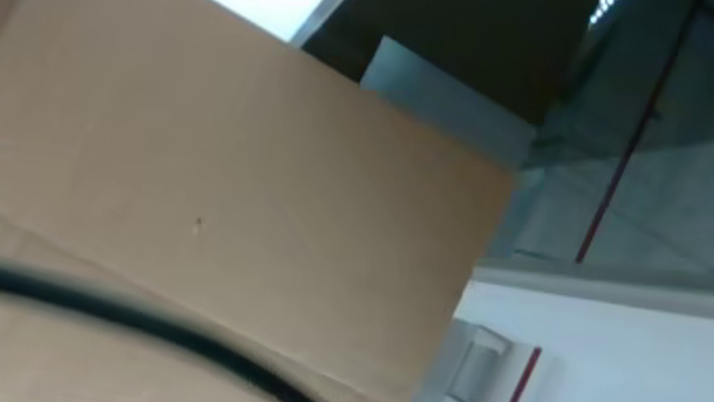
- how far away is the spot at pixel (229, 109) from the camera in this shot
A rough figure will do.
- The spot at pixel (229, 109) is at a depth of 99 centimeters.
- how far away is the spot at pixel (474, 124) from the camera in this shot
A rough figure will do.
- The spot at pixel (474, 124) is at a depth of 112 centimeters.
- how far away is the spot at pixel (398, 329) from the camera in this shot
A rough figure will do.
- The spot at pixel (398, 329) is at a depth of 104 centimeters.
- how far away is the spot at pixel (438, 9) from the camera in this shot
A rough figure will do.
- The spot at pixel (438, 9) is at a depth of 108 centimeters.
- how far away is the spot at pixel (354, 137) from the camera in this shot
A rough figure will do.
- The spot at pixel (354, 137) is at a depth of 104 centimeters.
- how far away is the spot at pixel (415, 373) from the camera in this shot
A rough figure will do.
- The spot at pixel (415, 373) is at a depth of 105 centimeters.
